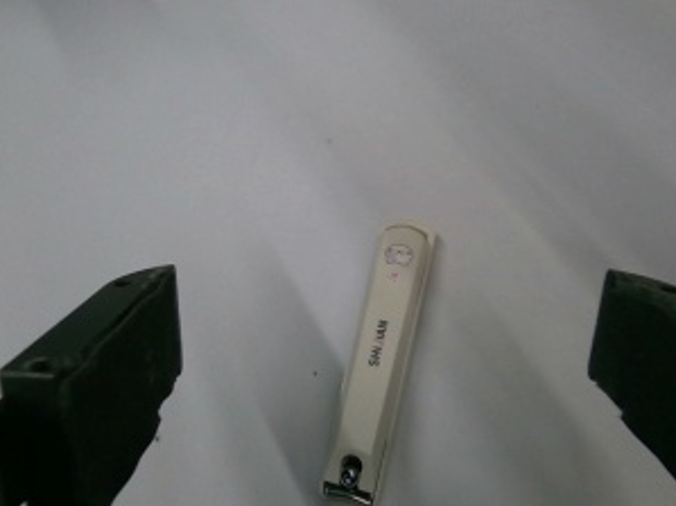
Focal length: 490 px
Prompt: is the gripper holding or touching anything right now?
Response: No, nothing is in its grasp and neither jaw is touching an object.

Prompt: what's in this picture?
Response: A cream nail clipper with a small cartoon face and dark lettering lies on a pale surface, with a black gripper jaw on either side of the view.

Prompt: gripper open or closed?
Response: It's open, with the two black jaws well apart.

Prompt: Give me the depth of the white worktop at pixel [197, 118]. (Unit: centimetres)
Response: Its depth is about 16.7cm.

